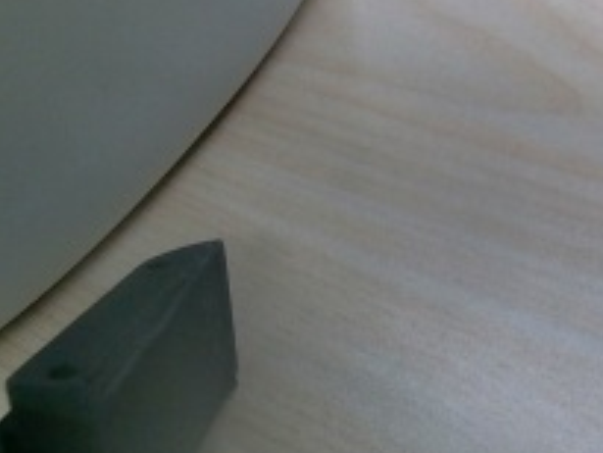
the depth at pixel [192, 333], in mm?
Approx. 85mm.
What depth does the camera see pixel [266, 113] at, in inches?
Approx. 5.3in.
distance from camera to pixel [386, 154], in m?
Approx. 0.124m.
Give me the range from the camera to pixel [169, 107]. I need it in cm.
Approx. 12.4cm.
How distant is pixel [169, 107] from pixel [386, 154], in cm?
Approx. 4.1cm.
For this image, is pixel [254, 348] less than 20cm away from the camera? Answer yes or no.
Yes.
